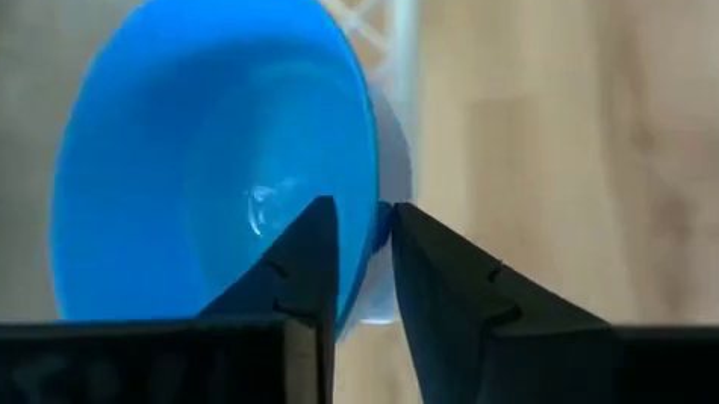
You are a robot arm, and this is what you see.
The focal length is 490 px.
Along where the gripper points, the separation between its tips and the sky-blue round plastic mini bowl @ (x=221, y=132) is 0.065m.
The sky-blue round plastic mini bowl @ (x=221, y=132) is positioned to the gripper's left.
